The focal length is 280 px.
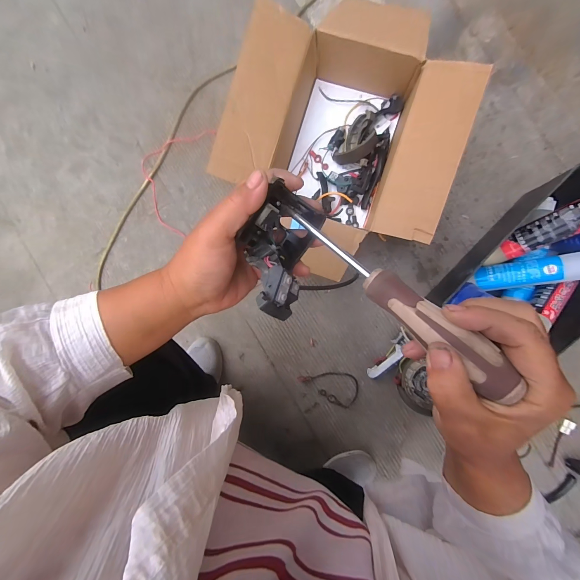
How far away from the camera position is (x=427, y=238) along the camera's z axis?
0.473 meters

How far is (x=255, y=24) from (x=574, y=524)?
3.824ft

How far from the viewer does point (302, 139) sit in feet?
2.097

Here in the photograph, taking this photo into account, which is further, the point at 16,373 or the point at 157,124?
the point at 157,124

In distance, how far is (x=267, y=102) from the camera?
0.509 metres

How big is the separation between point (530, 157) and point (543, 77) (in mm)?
174

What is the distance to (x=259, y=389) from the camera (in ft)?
2.145

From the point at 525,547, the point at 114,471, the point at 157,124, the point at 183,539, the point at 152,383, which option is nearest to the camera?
the point at 183,539

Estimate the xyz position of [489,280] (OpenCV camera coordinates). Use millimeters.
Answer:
(390, -16, 548)

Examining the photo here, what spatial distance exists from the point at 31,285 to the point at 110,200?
0.319 m

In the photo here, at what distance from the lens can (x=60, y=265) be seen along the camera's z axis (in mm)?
729

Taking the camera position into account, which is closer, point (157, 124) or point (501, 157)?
point (501, 157)

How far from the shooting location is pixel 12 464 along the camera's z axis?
0.165 m

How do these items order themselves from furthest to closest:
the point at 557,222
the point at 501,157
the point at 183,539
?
the point at 501,157
the point at 557,222
the point at 183,539

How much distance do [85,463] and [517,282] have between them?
0.664 m

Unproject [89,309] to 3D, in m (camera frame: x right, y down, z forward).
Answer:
(-0.153, 0.016, 0.219)

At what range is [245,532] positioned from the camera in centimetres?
19.7

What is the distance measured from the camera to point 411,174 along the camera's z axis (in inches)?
18.29

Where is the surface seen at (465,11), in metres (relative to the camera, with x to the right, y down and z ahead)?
(0.373, -0.591, 0.618)

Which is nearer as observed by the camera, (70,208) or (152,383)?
(152,383)

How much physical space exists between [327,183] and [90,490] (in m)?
0.609

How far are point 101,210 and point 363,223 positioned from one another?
0.642 m

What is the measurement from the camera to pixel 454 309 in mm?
175
